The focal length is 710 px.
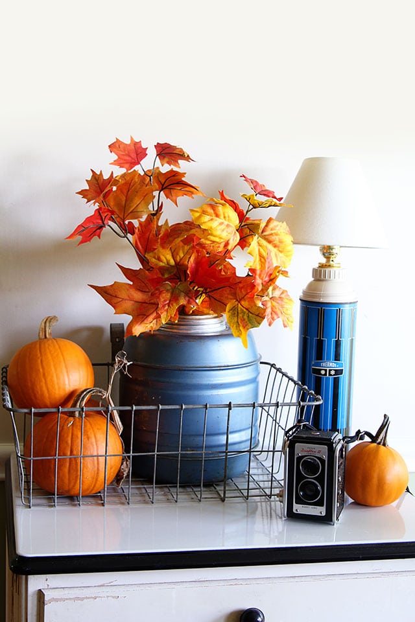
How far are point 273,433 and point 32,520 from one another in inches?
21.7

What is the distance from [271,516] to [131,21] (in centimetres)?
86

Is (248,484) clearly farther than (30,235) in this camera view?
No

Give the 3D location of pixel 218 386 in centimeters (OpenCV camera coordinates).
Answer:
(2, 11, 104)

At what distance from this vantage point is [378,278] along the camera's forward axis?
1.37m

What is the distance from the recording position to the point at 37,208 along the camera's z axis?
1.24 metres

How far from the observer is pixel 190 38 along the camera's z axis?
49.6 inches

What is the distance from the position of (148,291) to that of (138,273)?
0.03m

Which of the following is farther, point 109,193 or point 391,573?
point 109,193

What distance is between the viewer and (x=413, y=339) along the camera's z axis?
1396mm

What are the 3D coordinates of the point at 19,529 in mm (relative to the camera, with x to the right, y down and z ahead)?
(-243, 282, 909)

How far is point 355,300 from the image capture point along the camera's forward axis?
3.96 feet

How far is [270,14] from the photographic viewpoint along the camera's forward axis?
1.28 meters

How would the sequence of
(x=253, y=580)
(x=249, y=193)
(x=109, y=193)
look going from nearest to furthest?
(x=253, y=580) < (x=109, y=193) < (x=249, y=193)

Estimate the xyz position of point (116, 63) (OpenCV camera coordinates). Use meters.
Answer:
(-0.16, -0.43, 1.24)

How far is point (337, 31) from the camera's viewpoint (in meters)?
1.30

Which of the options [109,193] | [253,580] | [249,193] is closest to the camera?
[253,580]

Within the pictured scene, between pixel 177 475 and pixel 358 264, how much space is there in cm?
58

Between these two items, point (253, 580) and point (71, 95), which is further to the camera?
point (71, 95)

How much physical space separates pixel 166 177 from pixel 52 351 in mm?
327

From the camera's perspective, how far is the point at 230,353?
1052 millimetres

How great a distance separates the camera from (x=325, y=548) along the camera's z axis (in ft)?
2.93

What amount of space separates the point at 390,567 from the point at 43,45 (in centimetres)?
100
